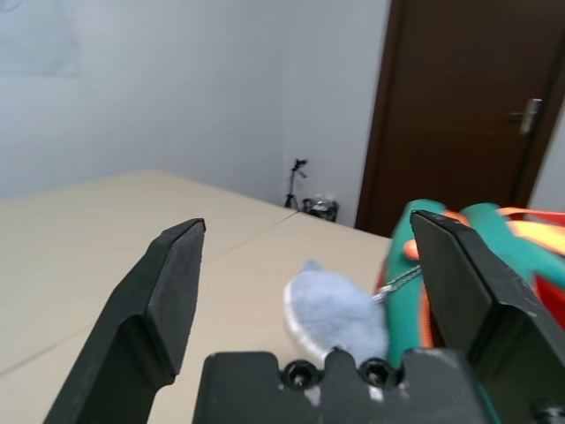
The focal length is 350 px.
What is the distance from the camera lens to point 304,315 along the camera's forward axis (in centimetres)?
22.7

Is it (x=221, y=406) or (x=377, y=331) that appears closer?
(x=221, y=406)

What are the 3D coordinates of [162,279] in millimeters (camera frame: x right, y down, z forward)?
(-33, 18, 98)

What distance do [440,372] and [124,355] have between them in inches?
2.72

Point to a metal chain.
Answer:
(399, 280)

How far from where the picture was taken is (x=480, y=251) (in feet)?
0.295

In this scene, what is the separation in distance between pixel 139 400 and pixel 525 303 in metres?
0.092

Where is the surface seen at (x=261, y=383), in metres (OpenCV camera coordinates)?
(-0.004, 0.029, 0.060)

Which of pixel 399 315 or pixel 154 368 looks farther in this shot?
pixel 399 315

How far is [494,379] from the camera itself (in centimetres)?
7.8

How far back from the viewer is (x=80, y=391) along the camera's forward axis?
0.222 feet

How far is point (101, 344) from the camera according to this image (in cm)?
7.7

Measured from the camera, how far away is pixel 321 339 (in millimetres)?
219

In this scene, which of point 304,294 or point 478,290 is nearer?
point 478,290

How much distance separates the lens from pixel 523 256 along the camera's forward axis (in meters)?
0.219

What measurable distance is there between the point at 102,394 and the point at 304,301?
6.72 inches

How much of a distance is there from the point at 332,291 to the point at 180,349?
150 mm

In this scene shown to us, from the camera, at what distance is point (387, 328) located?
230mm
